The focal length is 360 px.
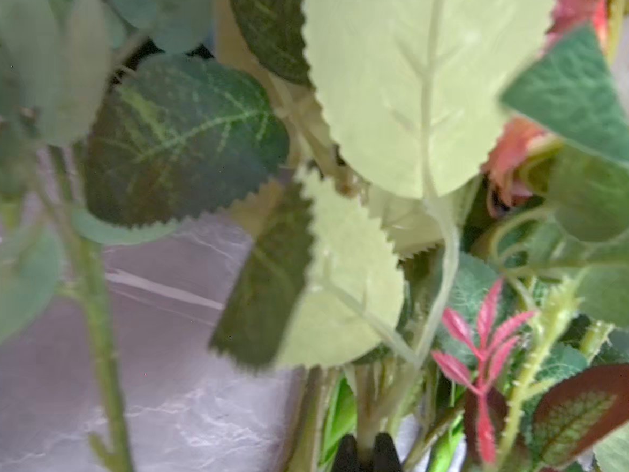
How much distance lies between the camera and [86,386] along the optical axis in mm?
187

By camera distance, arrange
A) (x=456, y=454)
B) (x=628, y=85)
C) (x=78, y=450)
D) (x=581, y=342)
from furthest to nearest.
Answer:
(x=78, y=450)
(x=456, y=454)
(x=581, y=342)
(x=628, y=85)

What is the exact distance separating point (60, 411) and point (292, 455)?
4.37 inches

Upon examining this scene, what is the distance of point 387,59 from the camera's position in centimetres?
6.3

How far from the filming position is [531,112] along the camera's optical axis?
0.211 feet

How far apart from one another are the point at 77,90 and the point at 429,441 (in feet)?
0.561

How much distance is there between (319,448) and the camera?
0.151m

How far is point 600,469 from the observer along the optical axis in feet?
0.486

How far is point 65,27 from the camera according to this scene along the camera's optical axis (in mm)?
123

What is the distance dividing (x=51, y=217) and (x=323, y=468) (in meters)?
0.133

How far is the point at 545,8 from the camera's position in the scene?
6.0 centimetres

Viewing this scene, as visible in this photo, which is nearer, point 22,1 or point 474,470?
point 474,470

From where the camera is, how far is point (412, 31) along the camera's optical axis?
0.062m

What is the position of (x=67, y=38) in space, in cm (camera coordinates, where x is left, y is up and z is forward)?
(7.0, 5.3, 11.8)

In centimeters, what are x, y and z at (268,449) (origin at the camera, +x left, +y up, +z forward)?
(2.0, -9.6, 17.4)

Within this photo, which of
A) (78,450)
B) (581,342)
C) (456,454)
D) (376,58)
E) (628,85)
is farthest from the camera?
(78,450)

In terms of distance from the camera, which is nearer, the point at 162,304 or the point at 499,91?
the point at 499,91

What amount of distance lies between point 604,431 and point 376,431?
63 millimetres

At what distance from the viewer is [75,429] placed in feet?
0.605

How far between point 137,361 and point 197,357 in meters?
0.028

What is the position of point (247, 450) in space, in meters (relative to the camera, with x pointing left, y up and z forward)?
(0.030, -0.096, 0.175)

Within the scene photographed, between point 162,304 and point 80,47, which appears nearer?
point 80,47
